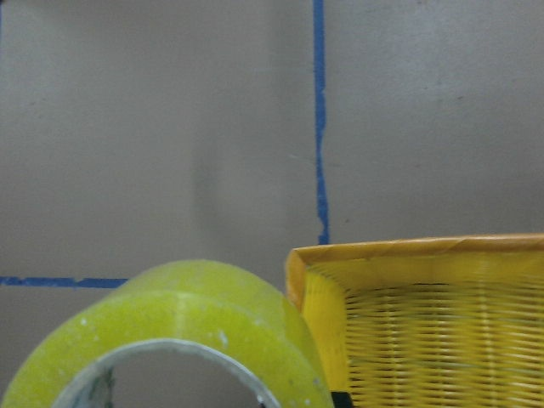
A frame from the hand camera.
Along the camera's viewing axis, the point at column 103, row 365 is 11.4 centimeters out.
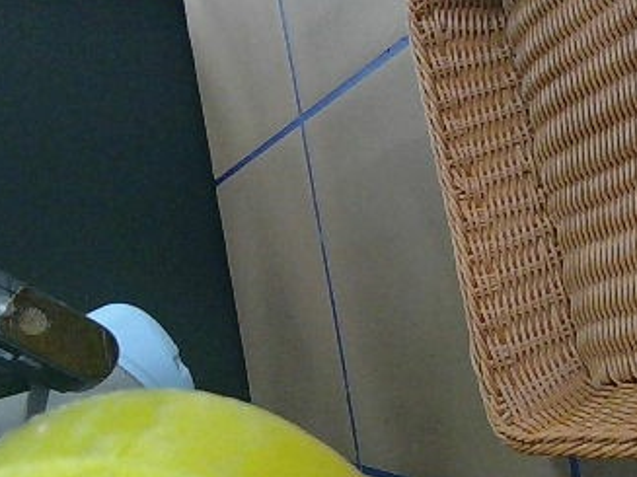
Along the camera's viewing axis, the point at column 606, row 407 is 54.0 centimeters out.
